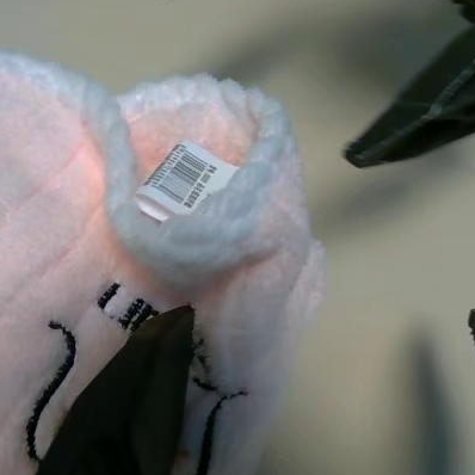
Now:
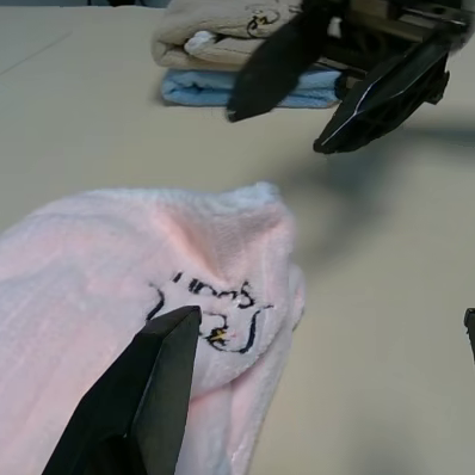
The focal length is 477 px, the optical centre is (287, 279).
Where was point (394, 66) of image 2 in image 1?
moved
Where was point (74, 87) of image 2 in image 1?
out of view
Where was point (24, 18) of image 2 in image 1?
out of view
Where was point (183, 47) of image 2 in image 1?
out of view
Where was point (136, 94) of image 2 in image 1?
out of view
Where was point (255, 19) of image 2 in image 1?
out of view
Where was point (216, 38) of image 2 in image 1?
out of view
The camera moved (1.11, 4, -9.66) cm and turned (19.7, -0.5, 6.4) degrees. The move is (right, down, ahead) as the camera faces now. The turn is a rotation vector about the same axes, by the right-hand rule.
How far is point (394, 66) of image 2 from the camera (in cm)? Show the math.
Same point in image 1: it moved, so can't triangulate
Depth ≈ 19.9 cm
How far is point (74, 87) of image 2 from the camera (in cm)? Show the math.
Same point in image 1: out of view, so can't triangulate
Depth ≈ 48.0 cm
